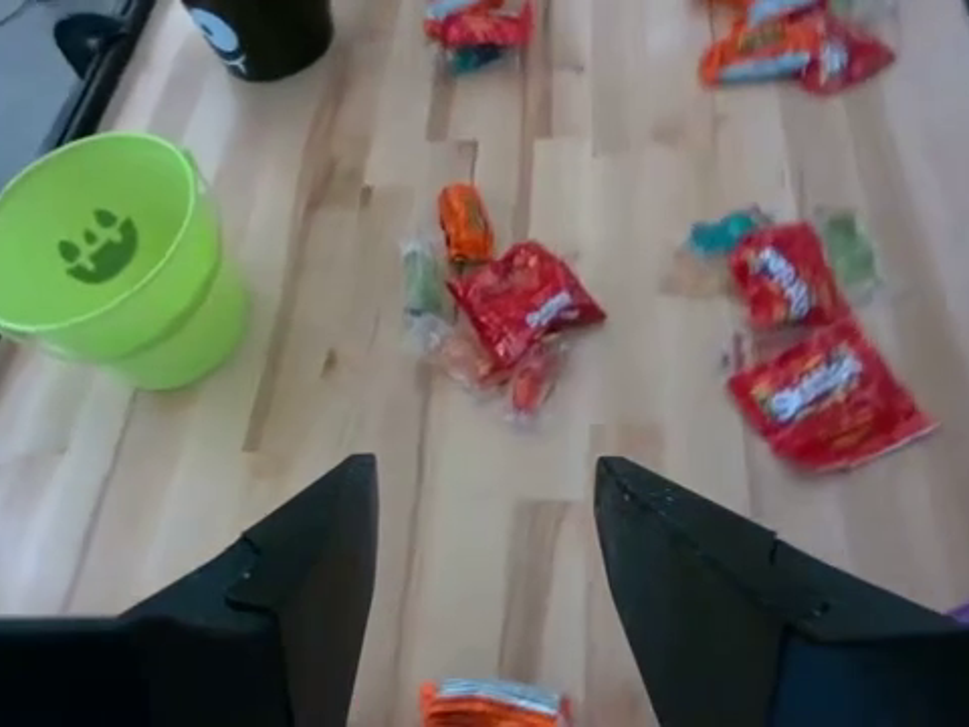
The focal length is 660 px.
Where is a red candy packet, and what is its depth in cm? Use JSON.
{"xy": [824, 402], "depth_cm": 36.2}
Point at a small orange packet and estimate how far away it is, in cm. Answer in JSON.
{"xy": [471, 241], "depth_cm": 44.9}
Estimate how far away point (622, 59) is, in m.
0.527
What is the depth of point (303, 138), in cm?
54.9
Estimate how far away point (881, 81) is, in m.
0.472
